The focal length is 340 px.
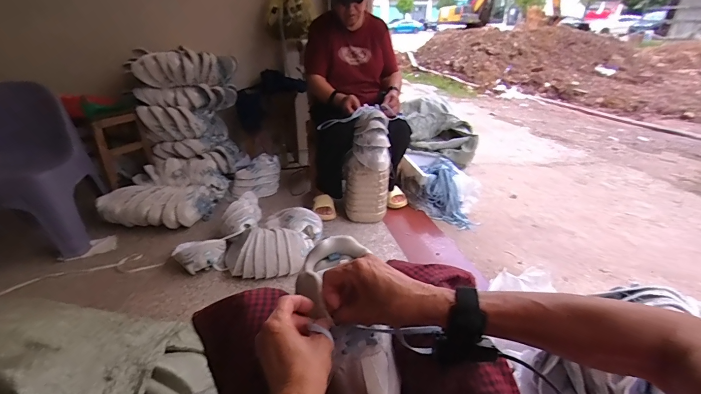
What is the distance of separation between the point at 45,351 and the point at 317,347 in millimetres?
494

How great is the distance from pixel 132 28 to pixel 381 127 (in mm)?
1916

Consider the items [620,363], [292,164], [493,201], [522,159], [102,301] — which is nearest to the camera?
[620,363]

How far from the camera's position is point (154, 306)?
40.68 inches

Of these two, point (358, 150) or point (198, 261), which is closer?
point (198, 261)

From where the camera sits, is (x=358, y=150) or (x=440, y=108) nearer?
(x=358, y=150)

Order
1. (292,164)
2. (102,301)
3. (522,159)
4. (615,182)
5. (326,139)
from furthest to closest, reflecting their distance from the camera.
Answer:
1. (522,159)
2. (615,182)
3. (292,164)
4. (326,139)
5. (102,301)

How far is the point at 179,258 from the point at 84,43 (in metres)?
1.859

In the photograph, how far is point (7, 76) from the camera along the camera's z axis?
2.006 metres

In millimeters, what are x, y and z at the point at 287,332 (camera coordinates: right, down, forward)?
(-65, 139, 348)

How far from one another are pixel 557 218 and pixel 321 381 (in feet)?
5.659

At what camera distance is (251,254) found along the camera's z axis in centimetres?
111.0

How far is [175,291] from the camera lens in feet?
3.619

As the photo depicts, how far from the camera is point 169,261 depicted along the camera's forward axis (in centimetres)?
120.5

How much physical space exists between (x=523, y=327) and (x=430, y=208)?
4.008ft

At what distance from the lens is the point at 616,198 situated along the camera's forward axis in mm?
1992

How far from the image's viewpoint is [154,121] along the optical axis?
157.1cm

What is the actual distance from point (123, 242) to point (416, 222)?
1.183 m

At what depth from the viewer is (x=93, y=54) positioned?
7.102 feet

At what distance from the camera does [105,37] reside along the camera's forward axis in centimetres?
213.1

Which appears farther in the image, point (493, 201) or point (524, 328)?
point (493, 201)

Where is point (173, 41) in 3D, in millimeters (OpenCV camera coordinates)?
(-1170, -1030, 2238)

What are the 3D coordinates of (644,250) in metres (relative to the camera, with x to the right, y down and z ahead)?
(1.320, 0.240, 1.521)
